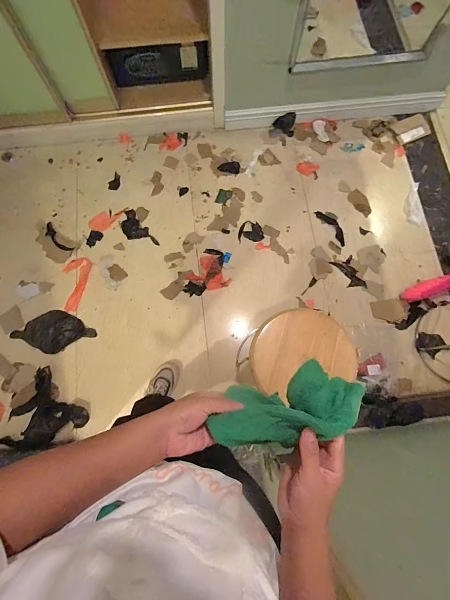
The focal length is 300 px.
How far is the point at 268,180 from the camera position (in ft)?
4.768

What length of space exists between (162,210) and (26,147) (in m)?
0.745

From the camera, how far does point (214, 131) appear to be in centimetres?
150.7

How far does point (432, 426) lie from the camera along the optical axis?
1052 millimetres

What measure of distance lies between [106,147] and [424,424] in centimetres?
179.7

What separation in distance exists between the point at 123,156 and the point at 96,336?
87.3 centimetres

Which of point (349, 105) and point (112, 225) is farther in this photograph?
point (349, 105)

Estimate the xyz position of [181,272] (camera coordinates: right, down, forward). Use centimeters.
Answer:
(-19.1, -12.2, 131.0)

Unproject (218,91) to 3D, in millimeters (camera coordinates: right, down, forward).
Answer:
(-29, -923, 1327)

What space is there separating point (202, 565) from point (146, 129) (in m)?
1.694

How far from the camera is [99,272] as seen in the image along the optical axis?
1306mm

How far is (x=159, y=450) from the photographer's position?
0.355 metres

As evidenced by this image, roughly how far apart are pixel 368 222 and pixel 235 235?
2.062ft

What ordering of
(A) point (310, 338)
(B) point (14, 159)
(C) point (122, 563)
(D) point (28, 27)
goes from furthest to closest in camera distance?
1. (B) point (14, 159)
2. (D) point (28, 27)
3. (A) point (310, 338)
4. (C) point (122, 563)

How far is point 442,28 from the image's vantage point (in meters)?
1.240

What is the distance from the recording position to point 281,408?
0.340m

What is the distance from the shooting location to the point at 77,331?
1.250 metres

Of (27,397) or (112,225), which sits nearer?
(27,397)

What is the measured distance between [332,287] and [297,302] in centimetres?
17.7

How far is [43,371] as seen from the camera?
119.1 cm

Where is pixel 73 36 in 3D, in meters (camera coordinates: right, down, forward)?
(-0.588, -1.023, 1.168)

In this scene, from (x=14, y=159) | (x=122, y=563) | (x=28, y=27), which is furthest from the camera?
(x=14, y=159)

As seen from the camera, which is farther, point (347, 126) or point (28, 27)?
point (347, 126)
